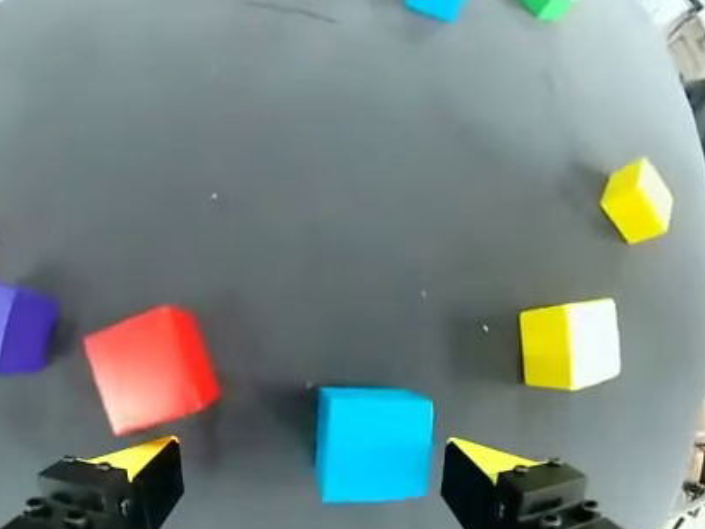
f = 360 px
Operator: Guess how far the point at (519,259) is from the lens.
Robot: 0.144 m
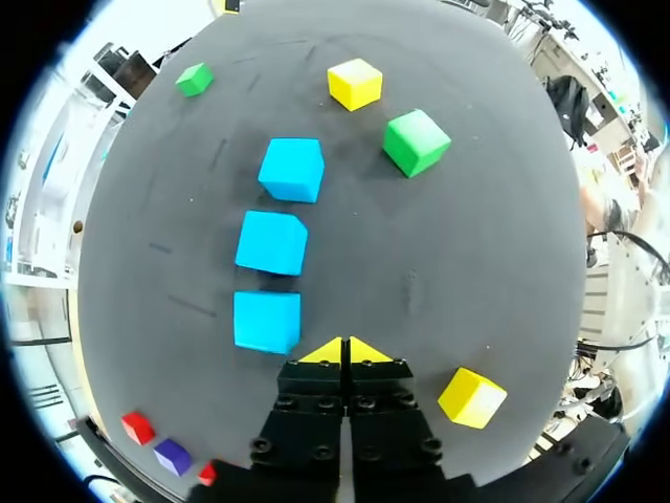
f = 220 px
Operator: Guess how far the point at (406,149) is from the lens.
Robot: 0.118 m
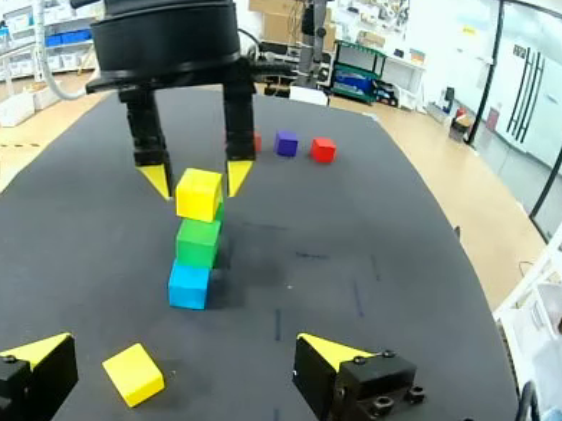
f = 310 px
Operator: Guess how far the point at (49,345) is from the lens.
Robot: 0.068 m
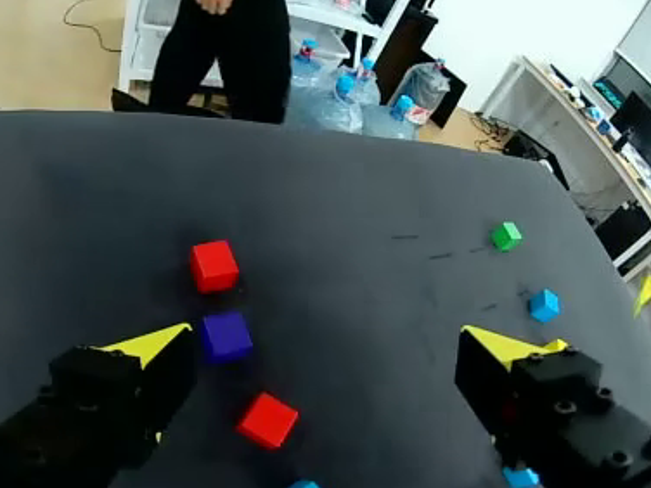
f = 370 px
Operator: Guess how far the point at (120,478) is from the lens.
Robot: 0.181 m
